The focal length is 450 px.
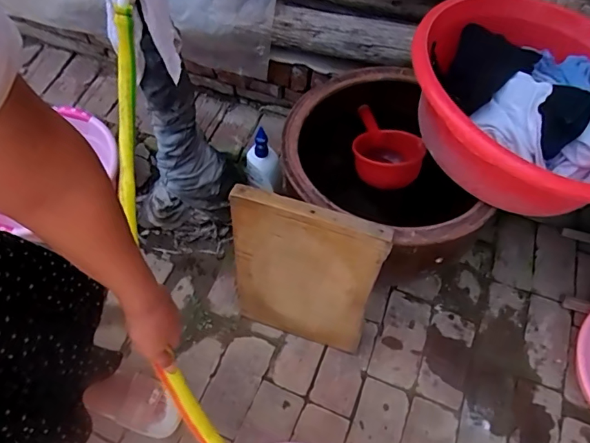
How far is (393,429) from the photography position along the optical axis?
1.13m

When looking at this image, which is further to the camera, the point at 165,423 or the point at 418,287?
the point at 418,287

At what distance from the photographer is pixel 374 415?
1.14 meters

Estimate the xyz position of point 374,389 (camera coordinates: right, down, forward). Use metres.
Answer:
(0.204, 0.423, 1.167)

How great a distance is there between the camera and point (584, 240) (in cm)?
136.0

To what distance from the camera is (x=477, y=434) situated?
111.9 cm

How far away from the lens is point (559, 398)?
1.16m

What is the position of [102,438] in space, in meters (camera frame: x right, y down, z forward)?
(-0.442, 0.501, 1.118)

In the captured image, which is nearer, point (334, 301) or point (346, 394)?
point (334, 301)

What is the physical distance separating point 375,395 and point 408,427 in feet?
0.35

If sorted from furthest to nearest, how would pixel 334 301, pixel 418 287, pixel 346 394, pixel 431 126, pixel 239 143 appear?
pixel 239 143 > pixel 418 287 > pixel 346 394 > pixel 334 301 > pixel 431 126

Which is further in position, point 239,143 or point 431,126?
point 239,143

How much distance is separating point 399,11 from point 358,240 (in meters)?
0.78

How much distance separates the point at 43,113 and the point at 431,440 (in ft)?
3.65

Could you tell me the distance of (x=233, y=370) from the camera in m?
1.20

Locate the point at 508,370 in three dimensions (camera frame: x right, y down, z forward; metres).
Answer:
(0.568, 0.393, 1.193)

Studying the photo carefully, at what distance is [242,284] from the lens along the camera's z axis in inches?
44.92

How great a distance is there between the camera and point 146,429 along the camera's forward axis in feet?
3.66

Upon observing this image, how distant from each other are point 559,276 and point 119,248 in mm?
1291

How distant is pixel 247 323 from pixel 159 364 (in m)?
0.64

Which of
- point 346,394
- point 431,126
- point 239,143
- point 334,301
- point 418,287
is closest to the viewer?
point 431,126

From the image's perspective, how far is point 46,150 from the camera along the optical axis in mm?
347

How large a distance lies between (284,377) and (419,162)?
2.073 ft
